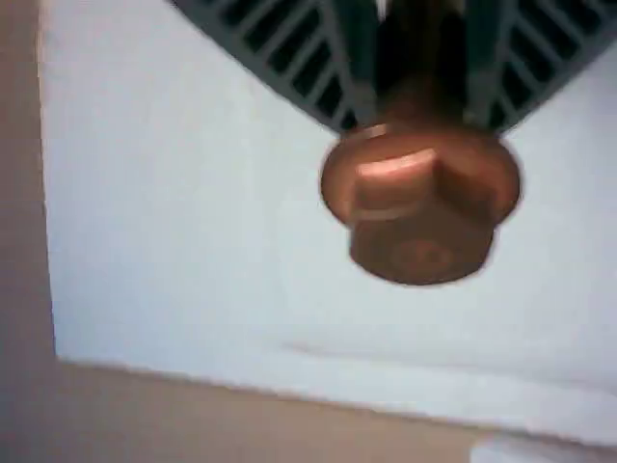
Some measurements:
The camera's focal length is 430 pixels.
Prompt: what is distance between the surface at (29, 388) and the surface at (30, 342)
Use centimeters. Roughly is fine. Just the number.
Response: 3

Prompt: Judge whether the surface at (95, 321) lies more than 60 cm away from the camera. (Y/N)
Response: N.

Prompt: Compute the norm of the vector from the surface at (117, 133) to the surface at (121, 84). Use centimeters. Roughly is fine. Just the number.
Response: 3

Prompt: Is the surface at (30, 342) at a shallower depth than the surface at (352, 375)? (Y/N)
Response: Y.

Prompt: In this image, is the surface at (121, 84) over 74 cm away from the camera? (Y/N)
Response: N.

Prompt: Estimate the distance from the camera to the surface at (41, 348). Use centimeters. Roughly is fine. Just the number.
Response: 27

